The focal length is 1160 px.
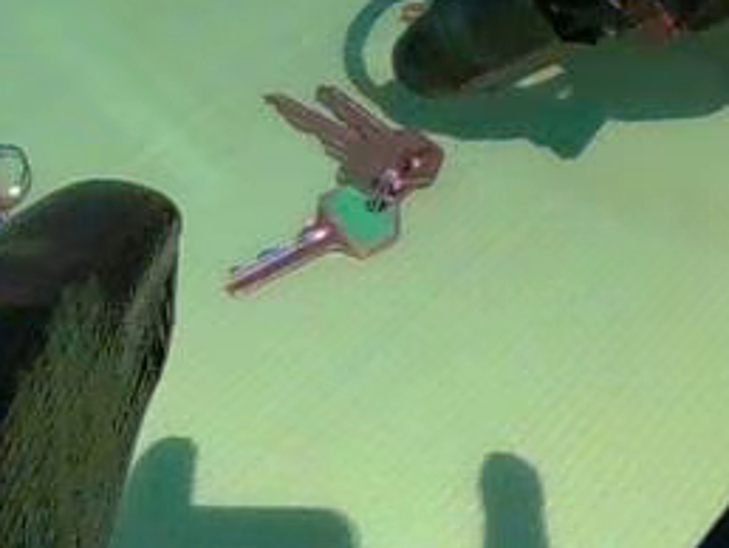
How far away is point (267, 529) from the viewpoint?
26.9cm

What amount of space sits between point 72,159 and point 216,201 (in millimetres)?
40

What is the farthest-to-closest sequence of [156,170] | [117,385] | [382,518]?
1. [156,170]
2. [382,518]
3. [117,385]

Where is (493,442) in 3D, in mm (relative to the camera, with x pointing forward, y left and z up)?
(287, -32, -41)

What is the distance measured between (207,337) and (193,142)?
60mm

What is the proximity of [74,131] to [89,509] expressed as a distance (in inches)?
9.50

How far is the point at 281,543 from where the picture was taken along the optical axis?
268mm

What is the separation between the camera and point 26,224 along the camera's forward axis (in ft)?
0.287

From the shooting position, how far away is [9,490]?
0.234ft

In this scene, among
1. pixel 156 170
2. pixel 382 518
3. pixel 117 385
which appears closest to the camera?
pixel 117 385

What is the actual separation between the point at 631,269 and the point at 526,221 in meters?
0.032

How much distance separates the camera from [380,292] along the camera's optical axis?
30.3cm

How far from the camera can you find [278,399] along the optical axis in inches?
11.21

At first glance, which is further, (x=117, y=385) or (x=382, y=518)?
(x=382, y=518)

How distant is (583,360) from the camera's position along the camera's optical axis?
30.1 cm

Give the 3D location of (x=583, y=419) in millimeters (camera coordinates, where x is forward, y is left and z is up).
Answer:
(293, -56, -37)

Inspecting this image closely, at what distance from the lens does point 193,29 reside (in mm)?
339

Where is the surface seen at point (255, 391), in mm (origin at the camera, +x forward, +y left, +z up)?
(285, 26, -28)

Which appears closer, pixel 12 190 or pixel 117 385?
pixel 117 385

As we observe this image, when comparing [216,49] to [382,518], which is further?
[216,49]

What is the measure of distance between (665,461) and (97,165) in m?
0.167

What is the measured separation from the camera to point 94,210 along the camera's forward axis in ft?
0.298

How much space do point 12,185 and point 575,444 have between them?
15.9 cm
